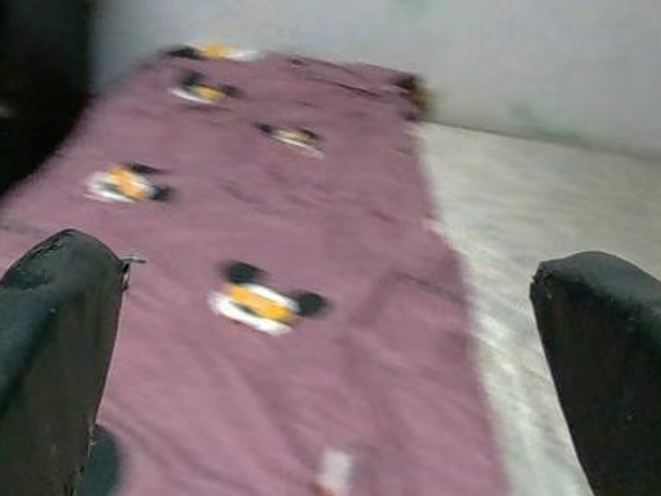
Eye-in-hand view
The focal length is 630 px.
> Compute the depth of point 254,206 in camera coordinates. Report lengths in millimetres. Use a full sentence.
Relative to the camera, point 254,206 sits at a depth of 935 mm.
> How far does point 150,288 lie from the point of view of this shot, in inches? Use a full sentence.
In camera coordinates, point 150,288 has a depth of 29.1 in.
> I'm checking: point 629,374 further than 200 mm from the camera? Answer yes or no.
No
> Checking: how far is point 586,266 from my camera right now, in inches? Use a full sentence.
The camera is separated from point 586,266 by 3.8 in.
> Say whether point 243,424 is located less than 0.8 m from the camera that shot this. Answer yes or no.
Yes
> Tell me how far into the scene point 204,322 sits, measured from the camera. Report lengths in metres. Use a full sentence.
Point 204,322 appears at a camera distance of 0.700 m.
